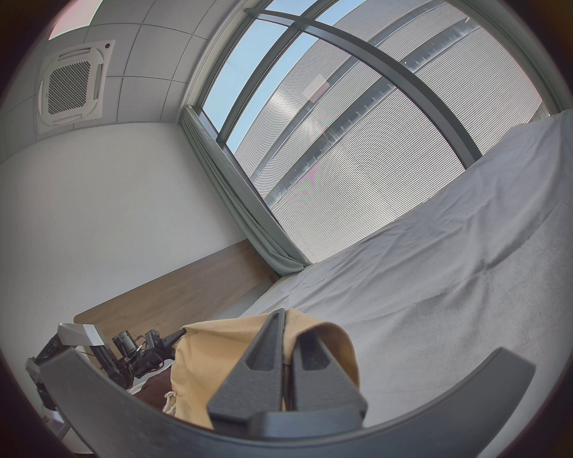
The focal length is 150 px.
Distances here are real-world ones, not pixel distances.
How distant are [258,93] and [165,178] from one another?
3.952 feet

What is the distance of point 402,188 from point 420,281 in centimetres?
77.6

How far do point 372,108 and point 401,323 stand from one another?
1.117 m

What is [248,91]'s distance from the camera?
115.5 cm

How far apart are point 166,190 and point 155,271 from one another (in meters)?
0.758

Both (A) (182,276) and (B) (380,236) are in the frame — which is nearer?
(B) (380,236)

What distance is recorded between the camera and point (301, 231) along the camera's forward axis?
121.9 centimetres

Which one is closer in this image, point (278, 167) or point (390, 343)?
point (390, 343)

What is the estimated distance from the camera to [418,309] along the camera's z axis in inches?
7.09

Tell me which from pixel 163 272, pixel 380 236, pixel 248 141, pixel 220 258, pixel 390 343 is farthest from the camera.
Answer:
pixel 248 141

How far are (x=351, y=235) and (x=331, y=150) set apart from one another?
1.946 ft

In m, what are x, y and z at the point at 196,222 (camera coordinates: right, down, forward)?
(-0.765, -0.057, 1.206)

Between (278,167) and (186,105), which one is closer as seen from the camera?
(278,167)

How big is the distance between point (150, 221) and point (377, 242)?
1.488 m

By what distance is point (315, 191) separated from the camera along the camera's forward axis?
108.2 centimetres

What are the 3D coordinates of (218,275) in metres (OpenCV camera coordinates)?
(-0.497, 0.338, 1.060)

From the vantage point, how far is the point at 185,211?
3.903 feet

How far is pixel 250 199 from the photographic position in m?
1.265

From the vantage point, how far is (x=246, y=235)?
1.307 m

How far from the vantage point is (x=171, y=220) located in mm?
1071

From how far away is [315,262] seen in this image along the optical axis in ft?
3.978

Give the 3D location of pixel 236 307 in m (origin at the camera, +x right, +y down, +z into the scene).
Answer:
(-0.357, 0.561, 1.006)

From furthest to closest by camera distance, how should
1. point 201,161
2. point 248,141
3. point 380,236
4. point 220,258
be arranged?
point 201,161, point 248,141, point 220,258, point 380,236
